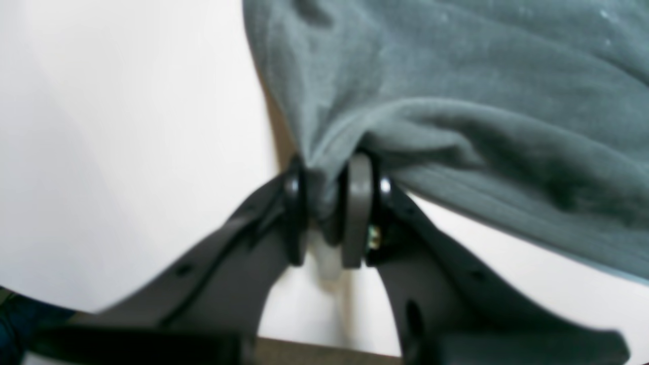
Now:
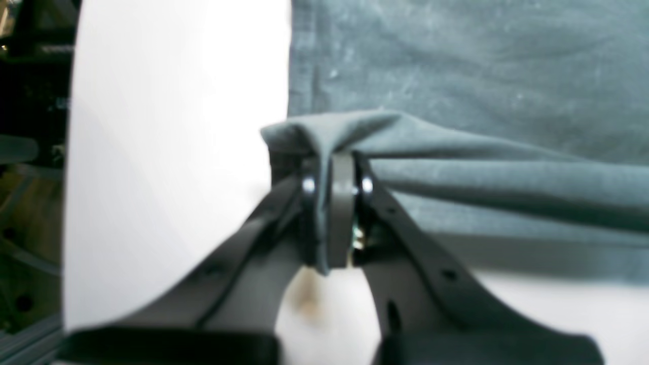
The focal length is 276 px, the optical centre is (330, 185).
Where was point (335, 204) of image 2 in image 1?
moved
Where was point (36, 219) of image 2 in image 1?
out of view
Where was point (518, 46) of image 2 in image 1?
out of view
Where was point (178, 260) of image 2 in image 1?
[54, 106]
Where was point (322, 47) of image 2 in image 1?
out of view
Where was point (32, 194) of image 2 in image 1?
out of view
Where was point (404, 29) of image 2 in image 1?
out of view
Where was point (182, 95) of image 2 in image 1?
out of view
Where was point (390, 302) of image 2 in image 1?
on the gripper
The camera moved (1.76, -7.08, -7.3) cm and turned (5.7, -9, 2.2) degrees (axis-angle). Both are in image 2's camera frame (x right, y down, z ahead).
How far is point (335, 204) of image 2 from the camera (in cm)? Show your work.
Same point in image 1: it moved, so can't triangulate
Estimated depth ≈ 9.6 cm
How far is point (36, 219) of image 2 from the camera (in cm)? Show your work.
Same point in image 1: out of view, so can't triangulate
Estimated depth ≈ 100.0 cm
